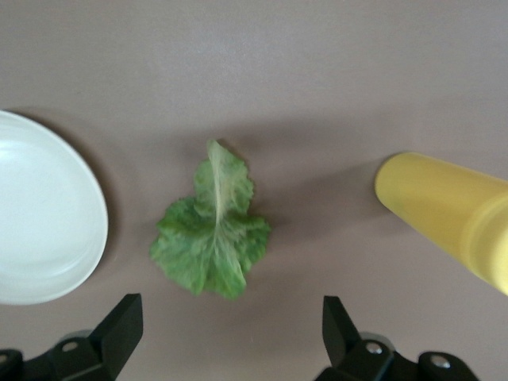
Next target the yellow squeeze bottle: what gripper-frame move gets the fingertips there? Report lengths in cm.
14.5cm to the right, 3.7cm up, 5.5cm forward
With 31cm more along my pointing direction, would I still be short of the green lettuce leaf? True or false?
false
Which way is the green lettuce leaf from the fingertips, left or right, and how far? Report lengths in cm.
3.5cm to the left
